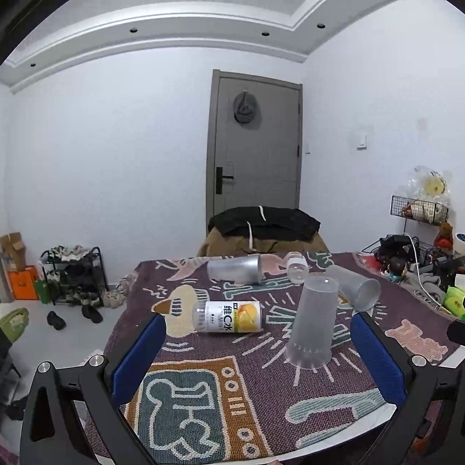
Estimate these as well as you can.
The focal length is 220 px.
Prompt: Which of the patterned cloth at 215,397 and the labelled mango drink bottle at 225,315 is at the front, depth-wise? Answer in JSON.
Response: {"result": "patterned cloth"}

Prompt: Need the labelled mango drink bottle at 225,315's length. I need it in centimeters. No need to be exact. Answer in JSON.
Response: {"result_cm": 13}

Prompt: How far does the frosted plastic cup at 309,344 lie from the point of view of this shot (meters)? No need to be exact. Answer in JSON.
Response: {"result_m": 0.32}

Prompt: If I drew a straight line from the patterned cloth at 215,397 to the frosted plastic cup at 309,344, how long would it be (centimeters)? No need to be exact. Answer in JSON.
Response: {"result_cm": 17}

